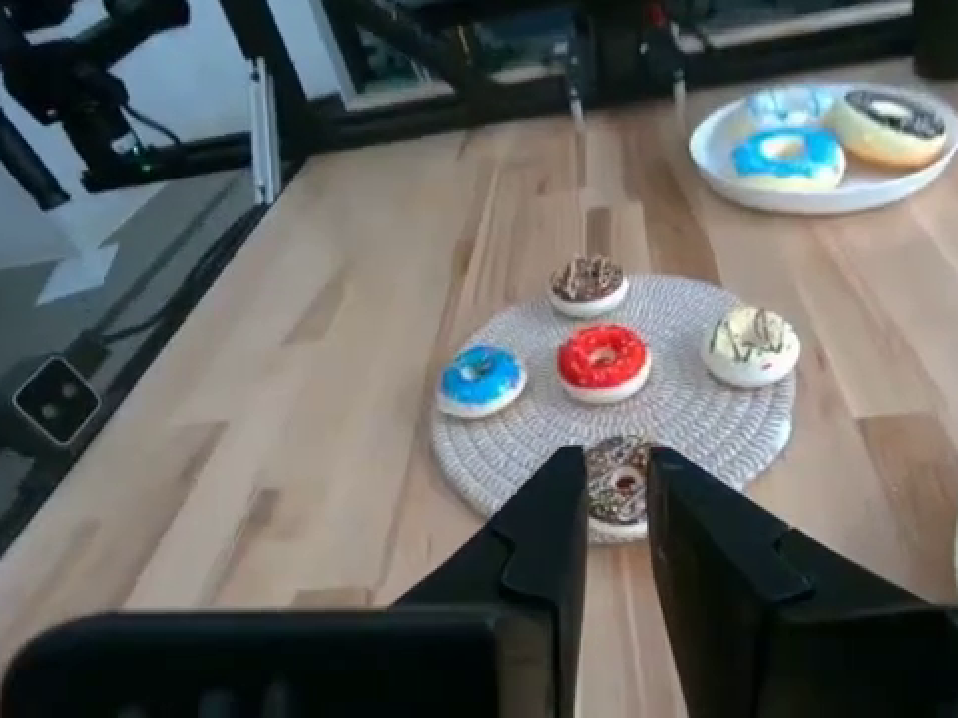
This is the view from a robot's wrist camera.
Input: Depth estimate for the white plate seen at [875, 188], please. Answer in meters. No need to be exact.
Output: 0.42 m
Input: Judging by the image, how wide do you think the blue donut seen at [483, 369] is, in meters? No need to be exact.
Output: 0.04 m
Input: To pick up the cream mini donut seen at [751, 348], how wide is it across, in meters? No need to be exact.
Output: 0.05 m
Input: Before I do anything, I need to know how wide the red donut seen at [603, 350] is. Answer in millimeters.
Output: 46 mm
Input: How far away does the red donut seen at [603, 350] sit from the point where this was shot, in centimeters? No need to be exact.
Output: 35 cm
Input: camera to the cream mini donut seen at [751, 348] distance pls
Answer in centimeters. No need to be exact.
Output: 32 cm
